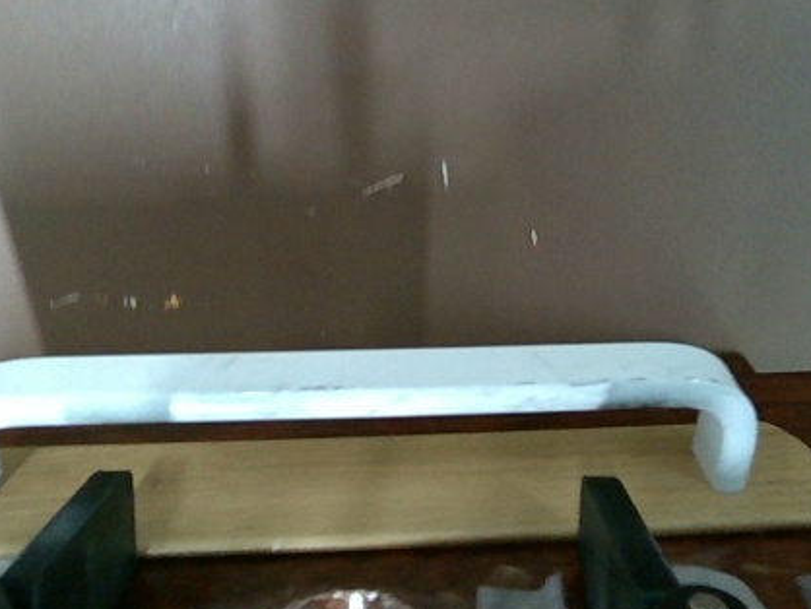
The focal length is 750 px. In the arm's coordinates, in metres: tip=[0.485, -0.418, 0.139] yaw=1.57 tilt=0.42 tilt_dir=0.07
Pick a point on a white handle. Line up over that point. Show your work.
White handle: pixel (338, 384)
Spot straight below the gripper: (363, 184)
Offset right in the image ≈ -0.003 m
Offset up in the image ≈ 0.016 m (as if seen from straight overhead; perspective puts the point's pixel below the landing spot)
Image right, in the arm's axes = (cos(yaw), sin(yaw)) = (cos(1.57), sin(1.57)) = (0.001, 1.000)
Image up, in the arm's axes = (-sin(yaw), cos(yaw)) = (-1.000, 0.001)
Move = offset right × image right + offset up × image up = -0.003 × (0.001, 1.000) + 0.016 × (-1.000, 0.001) = (-0.016, -0.003) m
Goal = tip + move = (0.485, -0.418) + (-0.016, -0.003) = (0.469, -0.421) m
Length of the move = √((-0.016)² + (-0.003)²) = 0.016 m
Lined up to begin with (within 0.02 m)? 0.016 < 0.02, so yes
